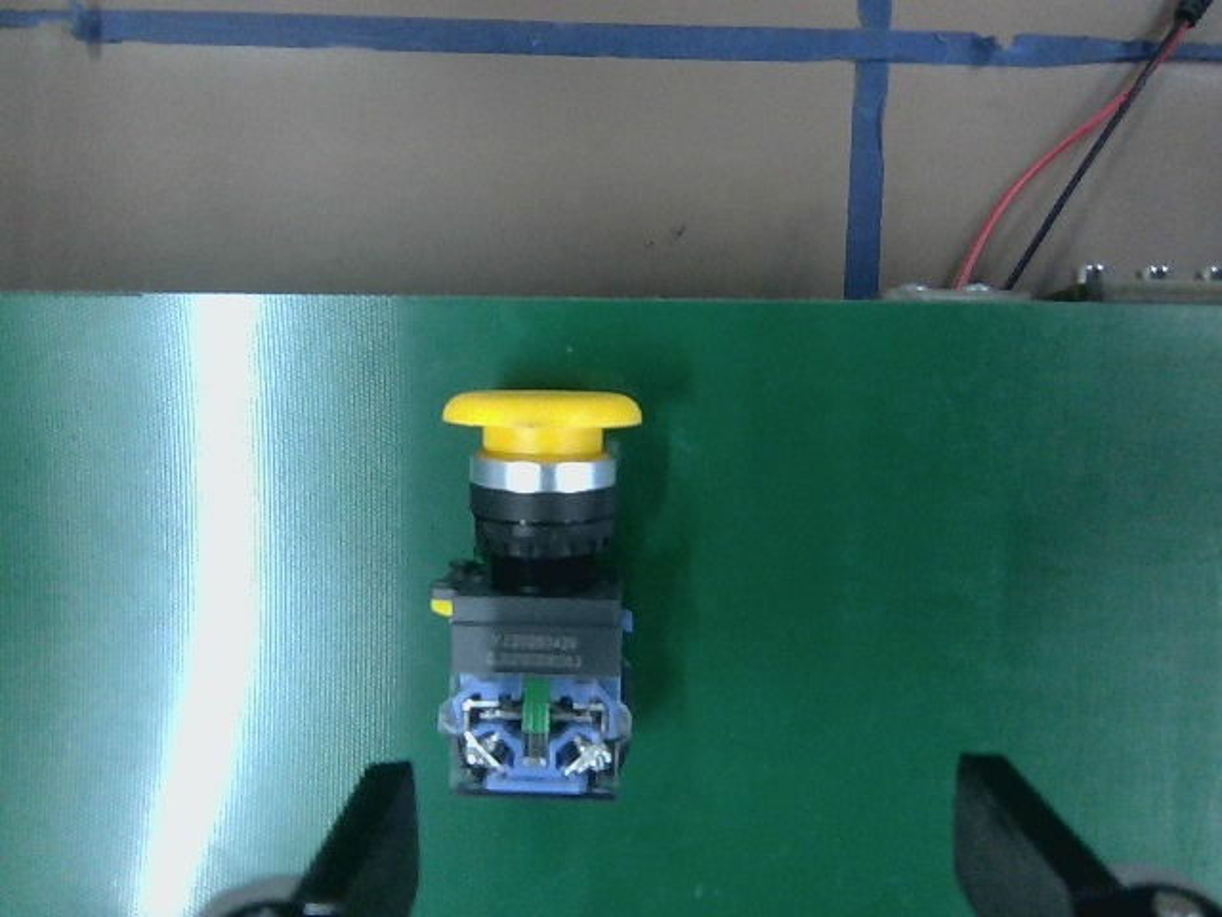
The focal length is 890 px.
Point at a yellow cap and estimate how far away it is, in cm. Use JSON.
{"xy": [539, 407], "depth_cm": 17.8}
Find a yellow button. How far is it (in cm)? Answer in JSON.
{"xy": [535, 612], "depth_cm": 17.6}
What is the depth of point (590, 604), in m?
0.176
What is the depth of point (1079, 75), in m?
0.262
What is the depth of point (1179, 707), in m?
0.198
